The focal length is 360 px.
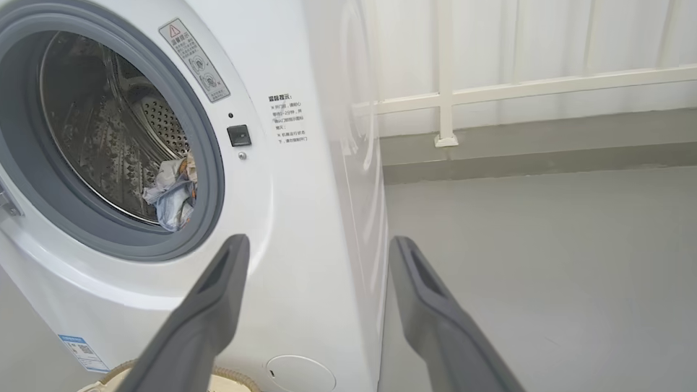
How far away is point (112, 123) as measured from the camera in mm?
641

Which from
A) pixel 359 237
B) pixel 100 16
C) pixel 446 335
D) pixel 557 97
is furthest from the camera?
pixel 557 97

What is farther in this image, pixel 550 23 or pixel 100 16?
pixel 550 23

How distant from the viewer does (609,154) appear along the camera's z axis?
1.03 meters

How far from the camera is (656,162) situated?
3.368 feet

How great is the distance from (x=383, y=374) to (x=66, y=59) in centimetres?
70.9

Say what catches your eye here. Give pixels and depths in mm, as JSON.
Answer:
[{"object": "white railing", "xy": [533, 83], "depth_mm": 1049}]

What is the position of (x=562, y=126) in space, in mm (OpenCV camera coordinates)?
(669, -218, 1167)

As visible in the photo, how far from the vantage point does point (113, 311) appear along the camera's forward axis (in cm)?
51.5

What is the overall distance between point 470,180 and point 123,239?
3.127 feet

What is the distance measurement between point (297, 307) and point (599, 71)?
110.1cm

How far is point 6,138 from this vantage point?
0.39 meters

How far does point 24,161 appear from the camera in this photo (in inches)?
16.58

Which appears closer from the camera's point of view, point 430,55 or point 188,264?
point 188,264

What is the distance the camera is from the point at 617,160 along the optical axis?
1040 mm

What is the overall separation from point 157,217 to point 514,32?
40.64 inches

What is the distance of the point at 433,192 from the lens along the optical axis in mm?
1098

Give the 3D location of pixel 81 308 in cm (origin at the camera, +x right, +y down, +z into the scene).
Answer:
(-44.1, 18.8, 52.8)
